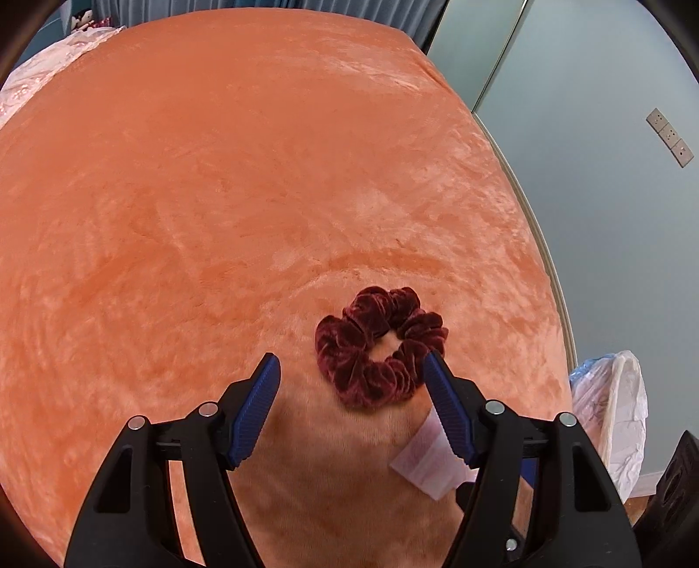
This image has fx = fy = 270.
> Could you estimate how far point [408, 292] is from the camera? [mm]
166 millimetres
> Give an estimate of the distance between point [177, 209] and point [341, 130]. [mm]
187 millimetres
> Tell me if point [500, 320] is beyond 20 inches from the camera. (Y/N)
N
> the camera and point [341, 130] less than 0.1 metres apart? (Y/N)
N
